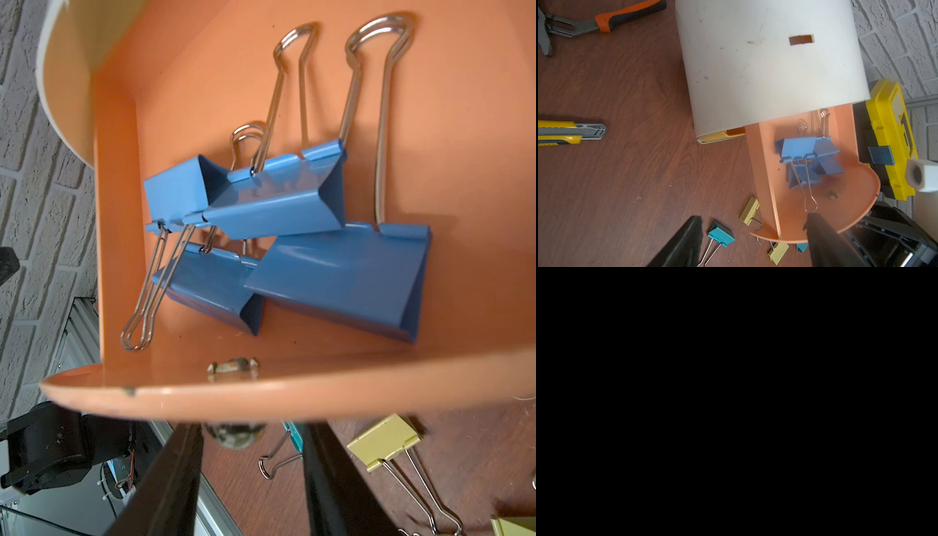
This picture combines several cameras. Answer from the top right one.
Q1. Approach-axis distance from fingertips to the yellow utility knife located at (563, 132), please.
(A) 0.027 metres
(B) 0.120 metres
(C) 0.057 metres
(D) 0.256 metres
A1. (B) 0.120 metres

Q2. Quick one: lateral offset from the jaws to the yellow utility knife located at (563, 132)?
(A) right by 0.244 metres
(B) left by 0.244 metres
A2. (B) left by 0.244 metres

